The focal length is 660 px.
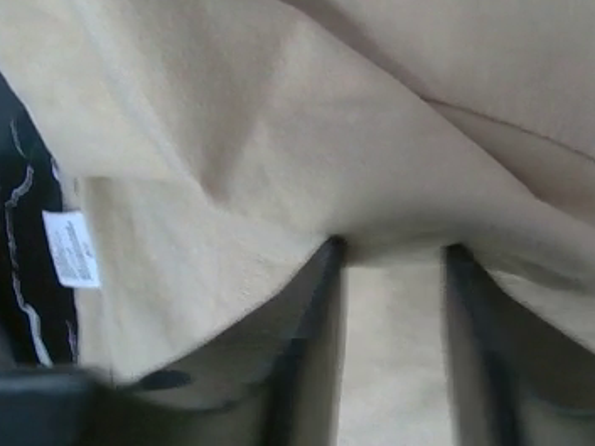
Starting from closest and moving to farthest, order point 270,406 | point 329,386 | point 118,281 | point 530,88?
point 270,406 < point 329,386 < point 530,88 < point 118,281

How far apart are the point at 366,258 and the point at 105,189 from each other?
0.133 metres

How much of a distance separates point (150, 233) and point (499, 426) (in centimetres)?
19.6

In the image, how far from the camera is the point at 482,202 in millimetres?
133

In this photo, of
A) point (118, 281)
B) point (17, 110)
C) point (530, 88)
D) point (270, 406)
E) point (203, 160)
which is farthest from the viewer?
point (17, 110)

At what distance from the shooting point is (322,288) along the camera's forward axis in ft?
0.378

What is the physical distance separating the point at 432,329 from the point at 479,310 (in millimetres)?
73

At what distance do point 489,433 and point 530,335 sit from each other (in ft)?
0.069

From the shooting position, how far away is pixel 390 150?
14.1cm

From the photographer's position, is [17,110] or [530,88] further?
[17,110]

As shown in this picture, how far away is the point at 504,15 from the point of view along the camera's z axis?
0.139 metres

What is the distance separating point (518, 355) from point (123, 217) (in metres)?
0.196

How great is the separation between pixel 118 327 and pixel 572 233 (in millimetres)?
191

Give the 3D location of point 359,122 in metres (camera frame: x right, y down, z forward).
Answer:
(0.014, -0.022, 0.145)

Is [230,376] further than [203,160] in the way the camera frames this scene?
No

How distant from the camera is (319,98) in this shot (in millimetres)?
149

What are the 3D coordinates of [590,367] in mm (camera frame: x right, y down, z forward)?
(36, 18, 77)

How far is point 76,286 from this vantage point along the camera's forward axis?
27.6 cm

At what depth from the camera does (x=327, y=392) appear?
0.366 feet

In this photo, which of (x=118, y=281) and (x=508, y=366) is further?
(x=118, y=281)

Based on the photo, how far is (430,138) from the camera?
0.458 feet

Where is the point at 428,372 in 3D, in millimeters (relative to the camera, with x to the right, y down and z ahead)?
(35, 40, 175)

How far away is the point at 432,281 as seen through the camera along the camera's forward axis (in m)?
0.168
